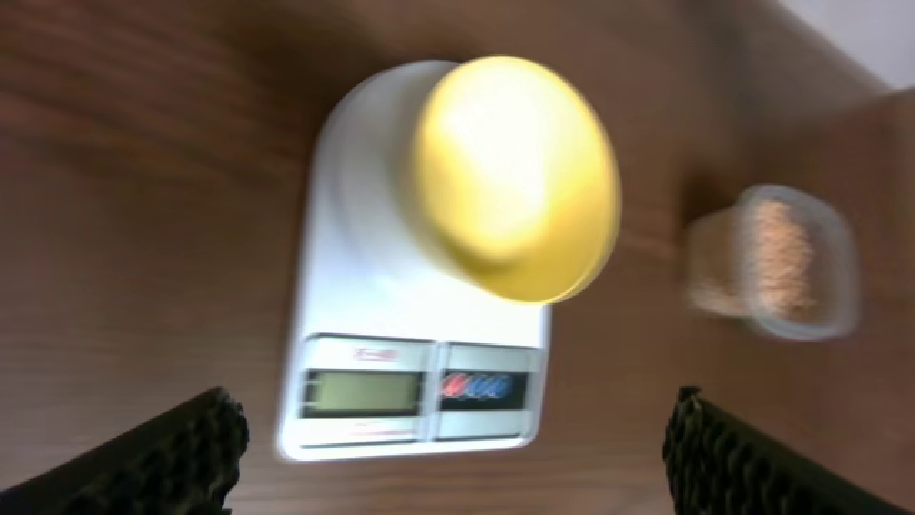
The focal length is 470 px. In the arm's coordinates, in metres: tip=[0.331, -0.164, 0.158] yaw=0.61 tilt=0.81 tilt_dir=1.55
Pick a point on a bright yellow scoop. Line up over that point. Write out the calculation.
Bright yellow scoop: pixel (512, 172)
Going straight down, the gripper lands at: (295, 372)
Offset right in the image ≈ 0.105 m
Offset up in the image ≈ 0.111 m
Image right, in the arm's axes = (cos(yaw), sin(yaw)) = (cos(0.61), sin(0.61)) = (0.820, 0.573)
Image up, in the arm's axes = (-sin(yaw), cos(yaw)) = (-0.573, 0.820)
Move = offset right · image right + offset up · image up = 0.105 · (0.820, 0.573) + 0.111 · (-0.573, 0.820) = (0.022, 0.151) m
New position = tip + move = (0.331, -0.164) + (0.022, 0.151) = (0.353, -0.013) m
Distance to move = √(0.022² + 0.151²) = 0.153 m
Lined up already (within 0.02 m)? 0.153 ≥ 0.02, so no
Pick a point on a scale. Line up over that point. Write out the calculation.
Scale: pixel (418, 362)
Going straight down, the gripper lands at: (295, 372)
Offset right in the image ≈ 0.064 m
Offset up in the image ≈ 0.004 m
Image right, in the arm's axes = (cos(yaw), sin(yaw)) = (cos(0.61), sin(0.61)) = (0.820, 0.573)
Image up, in the arm's axes = (-sin(yaw), cos(yaw)) = (-0.573, 0.820)
Move = offset right · image right + offset up · image up = 0.064 · (0.820, 0.573) + 0.004 · (-0.573, 0.820) = (0.050, 0.040) m
New position = tip + move = (0.331, -0.164) + (0.050, 0.040) = (0.381, -0.124) m
Distance to move = √(0.050² + 0.040²) = 0.064 m
Lined up already (within 0.02 m)? 0.064 ≥ 0.02, so no
